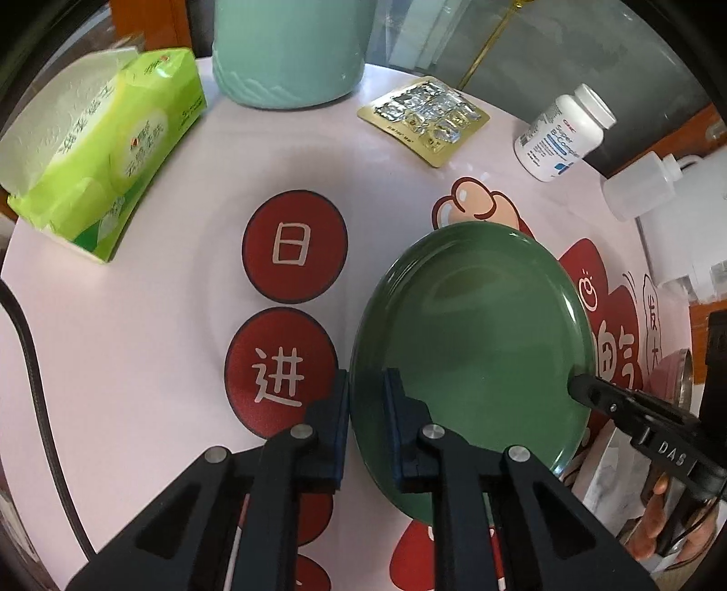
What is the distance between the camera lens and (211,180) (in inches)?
5.29

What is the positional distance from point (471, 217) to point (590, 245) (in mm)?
155

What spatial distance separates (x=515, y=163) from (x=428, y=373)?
0.643 ft

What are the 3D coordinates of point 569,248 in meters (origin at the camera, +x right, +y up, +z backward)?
(0.178, 0.051, -0.188)

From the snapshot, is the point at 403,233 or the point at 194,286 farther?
the point at 403,233

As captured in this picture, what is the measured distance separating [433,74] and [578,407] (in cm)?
32.9

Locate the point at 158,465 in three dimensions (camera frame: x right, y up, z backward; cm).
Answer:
(-10.7, -8.2, -10.0)

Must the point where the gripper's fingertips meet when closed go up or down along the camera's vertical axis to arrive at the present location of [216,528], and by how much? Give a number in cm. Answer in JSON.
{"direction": "down", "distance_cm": 1.8}

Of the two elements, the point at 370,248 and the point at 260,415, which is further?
the point at 370,248

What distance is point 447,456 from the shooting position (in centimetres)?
6.8

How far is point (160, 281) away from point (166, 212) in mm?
42

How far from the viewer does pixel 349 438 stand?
0.126 metres

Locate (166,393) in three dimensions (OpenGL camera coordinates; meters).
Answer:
(-0.097, -0.042, -0.110)

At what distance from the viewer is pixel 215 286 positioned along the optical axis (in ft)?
0.412

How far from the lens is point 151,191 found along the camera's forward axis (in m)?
0.125

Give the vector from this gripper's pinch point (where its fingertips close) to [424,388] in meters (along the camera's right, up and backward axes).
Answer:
(0.031, -0.004, -0.001)

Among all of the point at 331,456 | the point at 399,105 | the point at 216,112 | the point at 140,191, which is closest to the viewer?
the point at 331,456

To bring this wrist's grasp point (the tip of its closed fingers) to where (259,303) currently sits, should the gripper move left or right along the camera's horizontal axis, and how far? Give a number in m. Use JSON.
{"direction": "left", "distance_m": 0.049}

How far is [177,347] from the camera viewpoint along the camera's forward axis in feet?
0.380

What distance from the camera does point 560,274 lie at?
14.9 cm

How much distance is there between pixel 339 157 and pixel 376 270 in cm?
7.7

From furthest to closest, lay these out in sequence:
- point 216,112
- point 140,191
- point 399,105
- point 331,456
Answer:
point 399,105, point 216,112, point 140,191, point 331,456

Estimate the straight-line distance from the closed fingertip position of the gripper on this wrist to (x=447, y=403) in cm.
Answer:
4.6

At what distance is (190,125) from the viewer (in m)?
0.132

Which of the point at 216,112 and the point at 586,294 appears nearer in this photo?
the point at 216,112

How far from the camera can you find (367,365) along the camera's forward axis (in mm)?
119

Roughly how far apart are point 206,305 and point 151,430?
0.244 feet
